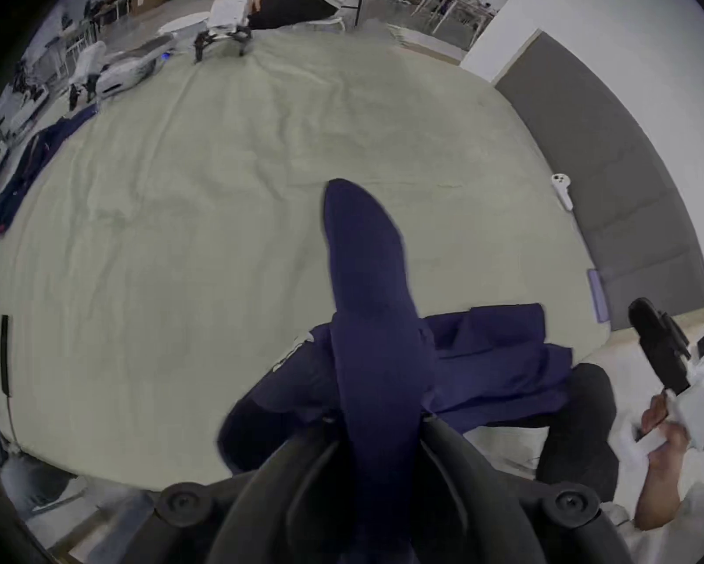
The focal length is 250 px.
<question>From the camera, how far is the surface at (x=584, y=265)? No need to be exact.</question>
<answer>52 cm</answer>
<question>Guess how far the surface at (x=404, y=169) is from the lens. No need to be exact.</question>
<answer>41 cm</answer>
<question>What's the camera's distance to the surface at (x=445, y=275)? No need to be exact.</question>
<answer>36 cm</answer>
<question>For the log: distance between the surface at (x=445, y=275) and the surface at (x=459, y=221)? No need to be exact.</question>
<answer>12 cm</answer>
<question>Tell me the distance from the camera to the surface at (x=459, y=221). No need to be exact.</question>
<answer>41 cm</answer>
<question>the depth at the surface at (x=597, y=311)? No need to be exact.</question>
<answer>47 cm</answer>
<question>Camera-to-surface at (x=398, y=461) range? No need to be exact.</question>
<answer>8 cm</answer>
